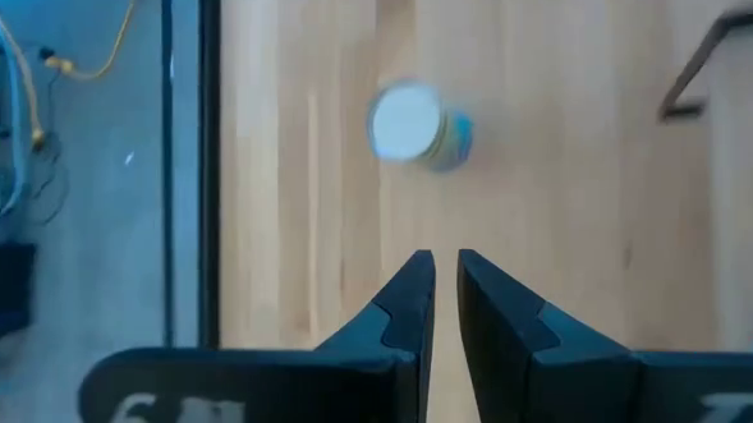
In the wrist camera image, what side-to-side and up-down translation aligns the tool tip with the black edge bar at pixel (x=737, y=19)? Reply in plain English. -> Needs 13.7 cm to the right and 6.7 cm up to point at the black edge bar at pixel (x=737, y=19).
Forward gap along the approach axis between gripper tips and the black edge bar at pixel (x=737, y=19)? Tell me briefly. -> 10.1 cm or so.
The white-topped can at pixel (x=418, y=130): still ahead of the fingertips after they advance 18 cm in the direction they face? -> Yes
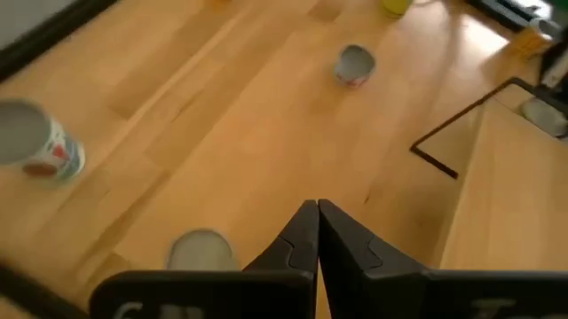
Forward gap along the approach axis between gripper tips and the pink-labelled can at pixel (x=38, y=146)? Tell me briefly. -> 16.1 cm or so.
